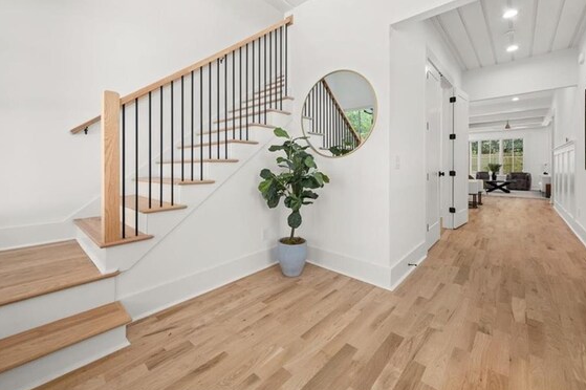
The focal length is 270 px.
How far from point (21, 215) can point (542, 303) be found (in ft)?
14.1

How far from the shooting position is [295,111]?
124 inches

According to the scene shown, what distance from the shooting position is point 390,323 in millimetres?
1948

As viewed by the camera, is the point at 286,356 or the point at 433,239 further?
the point at 433,239

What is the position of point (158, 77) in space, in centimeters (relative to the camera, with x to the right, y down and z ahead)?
(-149, -130, 291)

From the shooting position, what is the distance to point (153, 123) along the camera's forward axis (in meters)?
2.95

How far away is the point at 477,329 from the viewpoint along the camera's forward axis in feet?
6.19

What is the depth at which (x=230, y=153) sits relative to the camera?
259 centimetres

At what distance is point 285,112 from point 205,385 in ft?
8.37

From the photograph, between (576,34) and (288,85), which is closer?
(288,85)

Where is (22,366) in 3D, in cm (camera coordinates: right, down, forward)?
(-131, 83, 128)

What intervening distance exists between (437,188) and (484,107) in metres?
6.01

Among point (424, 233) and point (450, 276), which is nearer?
point (450, 276)

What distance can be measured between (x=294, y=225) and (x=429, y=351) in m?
1.39

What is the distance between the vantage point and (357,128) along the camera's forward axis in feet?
8.93

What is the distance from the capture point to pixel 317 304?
2.19 meters

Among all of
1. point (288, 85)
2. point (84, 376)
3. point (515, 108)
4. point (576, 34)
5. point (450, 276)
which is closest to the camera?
point (84, 376)

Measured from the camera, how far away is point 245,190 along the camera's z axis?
2.69 m

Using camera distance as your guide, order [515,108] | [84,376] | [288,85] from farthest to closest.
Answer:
[515,108] → [288,85] → [84,376]

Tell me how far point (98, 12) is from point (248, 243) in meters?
2.65

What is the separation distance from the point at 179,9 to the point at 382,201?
10.2ft

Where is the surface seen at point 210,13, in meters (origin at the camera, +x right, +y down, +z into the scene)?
(-1.05, -2.28, 3.32)

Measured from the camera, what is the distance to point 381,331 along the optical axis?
185 centimetres
